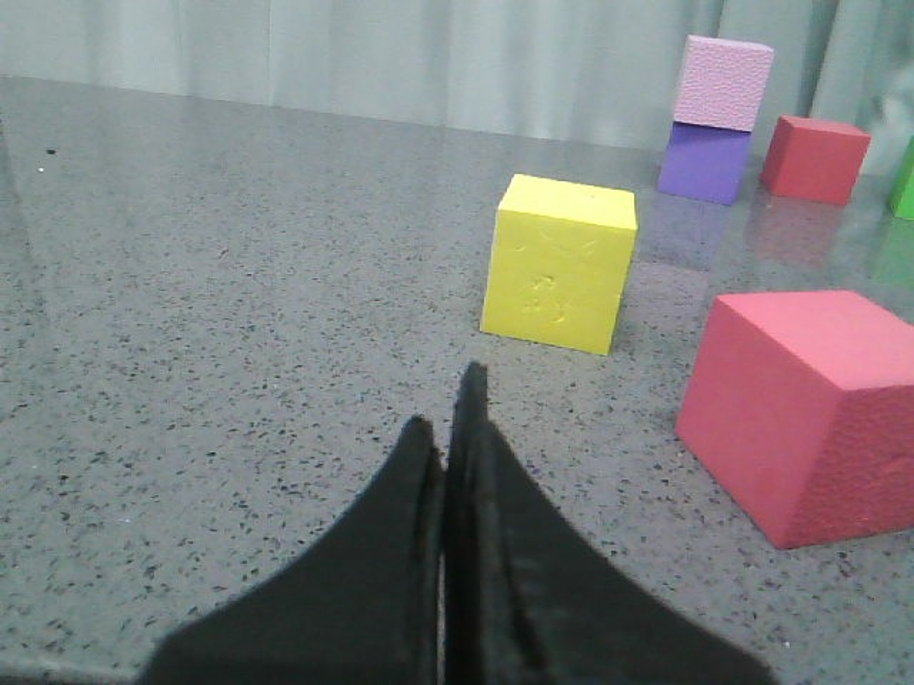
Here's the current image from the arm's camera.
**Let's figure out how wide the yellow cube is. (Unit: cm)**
roughly 5.9 cm

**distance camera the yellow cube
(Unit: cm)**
roughly 30.6 cm

